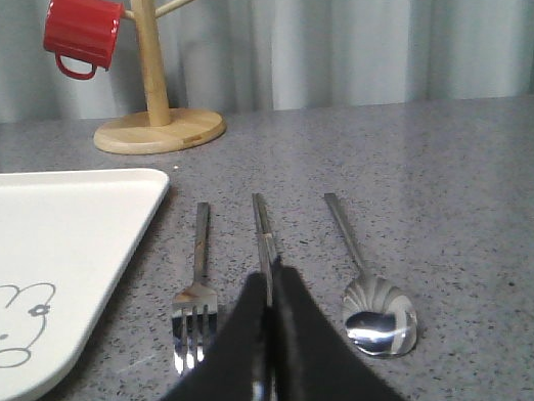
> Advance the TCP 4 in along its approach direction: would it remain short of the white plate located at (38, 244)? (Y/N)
Y
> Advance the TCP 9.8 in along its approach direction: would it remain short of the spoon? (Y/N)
N
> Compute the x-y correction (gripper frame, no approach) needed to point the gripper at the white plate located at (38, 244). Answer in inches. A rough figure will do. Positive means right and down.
(-6, 4)
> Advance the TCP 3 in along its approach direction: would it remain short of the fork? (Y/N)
Y
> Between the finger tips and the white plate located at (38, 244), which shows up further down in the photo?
the finger tips
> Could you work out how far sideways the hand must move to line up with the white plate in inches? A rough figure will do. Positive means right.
-6
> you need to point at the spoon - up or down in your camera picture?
down
